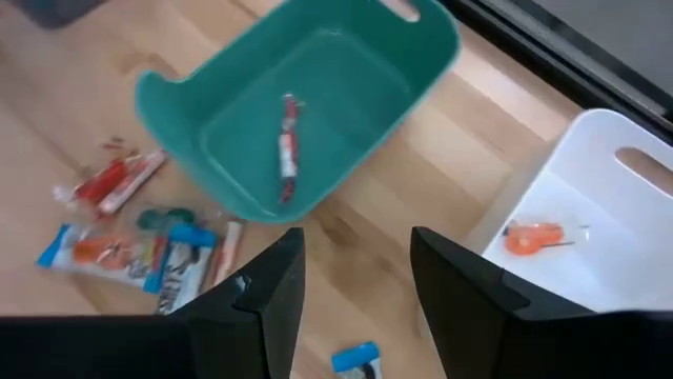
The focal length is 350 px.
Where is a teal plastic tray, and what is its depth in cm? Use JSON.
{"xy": [334, 52], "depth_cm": 31.7}
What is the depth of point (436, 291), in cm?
8.7
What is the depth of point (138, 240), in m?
0.255
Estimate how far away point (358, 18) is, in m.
0.300
